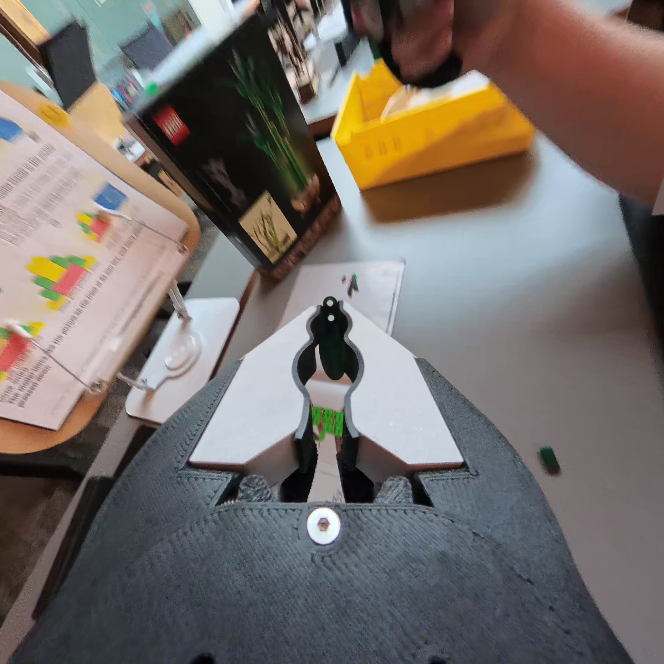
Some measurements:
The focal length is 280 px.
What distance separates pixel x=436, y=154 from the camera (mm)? 435 millimetres
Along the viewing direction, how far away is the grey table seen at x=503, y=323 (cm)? 30.3 centimetres
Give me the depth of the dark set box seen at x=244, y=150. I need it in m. 0.359 metres
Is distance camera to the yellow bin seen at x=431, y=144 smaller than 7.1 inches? no
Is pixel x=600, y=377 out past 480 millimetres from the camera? no
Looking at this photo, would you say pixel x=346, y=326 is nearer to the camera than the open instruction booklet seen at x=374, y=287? yes
